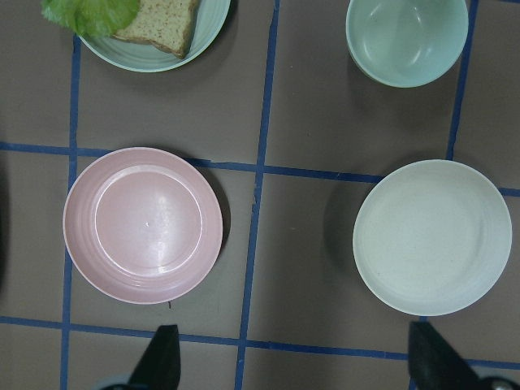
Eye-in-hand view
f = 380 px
**Question:** whats the distance to the cream-white plate at column 432, row 236 from the gripper fingers
**Answer:** It measures 0.396 metres.

**Question:** whats the distance to the pale pink plate at column 143, row 225 from the gripper fingers
**Answer:** It measures 0.381 metres.

